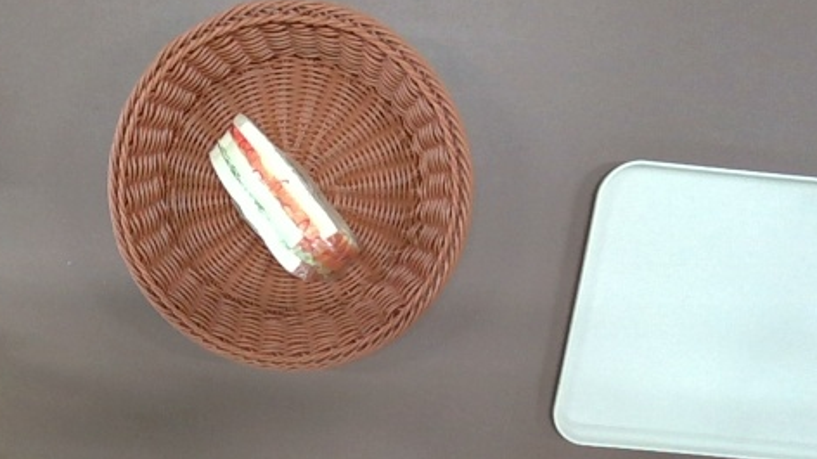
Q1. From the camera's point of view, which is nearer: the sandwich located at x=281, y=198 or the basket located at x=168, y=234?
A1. The sandwich, it seems.

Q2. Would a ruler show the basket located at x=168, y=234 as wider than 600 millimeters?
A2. nope

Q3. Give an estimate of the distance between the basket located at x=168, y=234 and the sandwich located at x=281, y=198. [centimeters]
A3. I'd say 13.8 centimeters.

